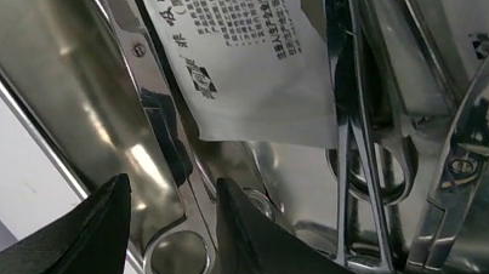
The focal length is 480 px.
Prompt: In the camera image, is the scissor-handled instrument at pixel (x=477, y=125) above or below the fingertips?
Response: above

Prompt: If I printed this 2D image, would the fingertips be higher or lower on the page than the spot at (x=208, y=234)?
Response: higher

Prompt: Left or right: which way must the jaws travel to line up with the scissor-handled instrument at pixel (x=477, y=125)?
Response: right

